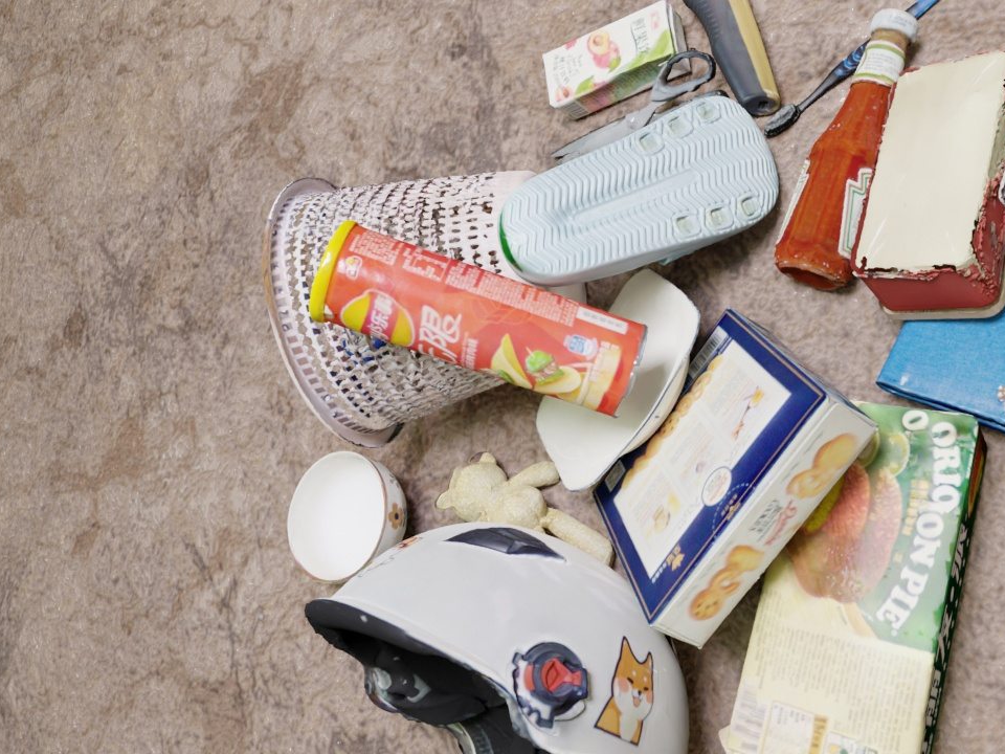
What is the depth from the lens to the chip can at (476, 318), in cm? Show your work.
Edge pixels: (318, 267), (632, 371)
Real span across the line of sight: about 22.4 cm
Apparent span = sqrt((632 - 318)^2 + (371 - 267)^2) = 331 px
Focal length: about 960 px
Depth = focal length * real span / apparent span = 960 * 22.4 / 331 = 65.0 cm
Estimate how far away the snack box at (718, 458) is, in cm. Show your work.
Edge pixels: (843, 395), (653, 628)
Real span across the line of sight: about 20.4 cm
Apparent span = sqrt((843 - 653)^2 + (628 - 395)^2) = 301 px
Depth = focal length * real span / apparent span = 960 * 20.4 / 301 = 65.1 cm
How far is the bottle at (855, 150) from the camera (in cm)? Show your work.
Edge pixels: (887, 8), (814, 288)
Real span across the line of sight: about 21.2 cm
Apparent span = sqrt((887 - 814)^2 + (288 - 8)^2) = 289 px
Depth = focal length * real span / apparent span = 960 * 21.2 / 289 = 70.4 cm
